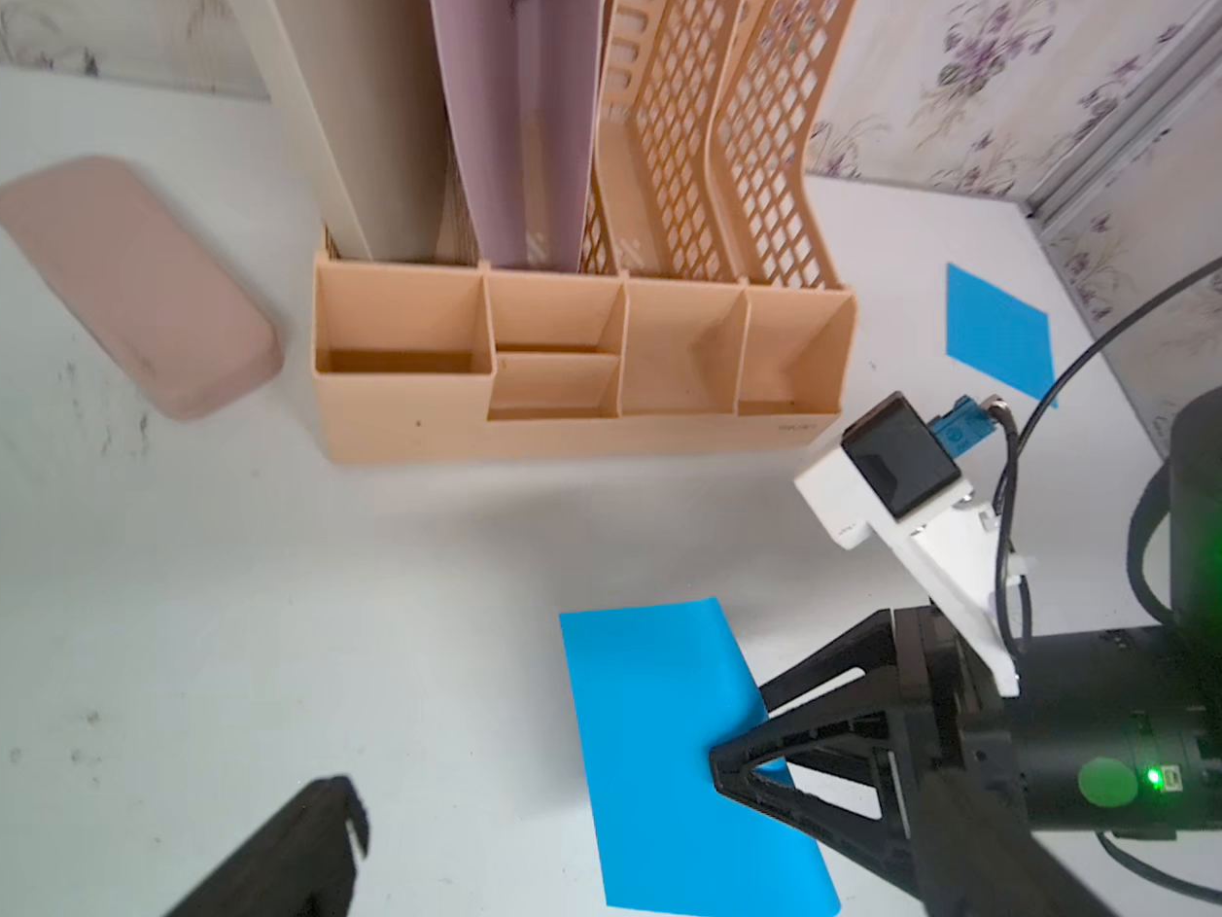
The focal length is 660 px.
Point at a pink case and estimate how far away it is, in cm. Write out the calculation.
Position in the image: (132, 274)
Endpoints: (41, 171), (240, 395)
Apparent span = sqrt((240 - 41)**2 + (395 - 171)**2) = 300 px
Physical span ~ 16.6 cm
Depth = focal length * physical span / apparent span = 660 * 16.6 / 300 = 36.5 cm
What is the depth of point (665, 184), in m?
0.518
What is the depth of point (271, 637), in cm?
32.7
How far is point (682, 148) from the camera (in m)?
0.489
